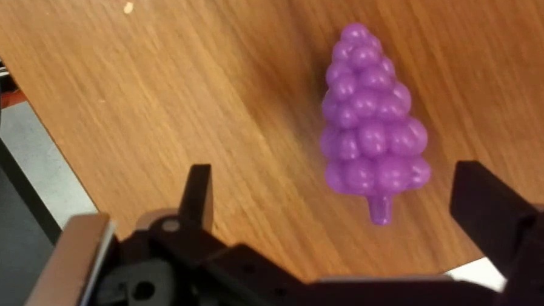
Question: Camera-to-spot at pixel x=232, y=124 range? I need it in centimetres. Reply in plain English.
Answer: Approximately 22.0 cm.

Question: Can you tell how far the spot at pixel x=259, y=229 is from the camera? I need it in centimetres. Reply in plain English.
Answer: 23.8 cm or so.

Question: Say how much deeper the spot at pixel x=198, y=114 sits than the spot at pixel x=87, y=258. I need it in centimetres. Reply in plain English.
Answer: Just about 12.1 cm.

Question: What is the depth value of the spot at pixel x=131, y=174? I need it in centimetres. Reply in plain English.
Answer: 23.3 cm, roughly.

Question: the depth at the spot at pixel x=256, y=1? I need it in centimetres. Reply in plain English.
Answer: I'd estimate 20.1 cm.

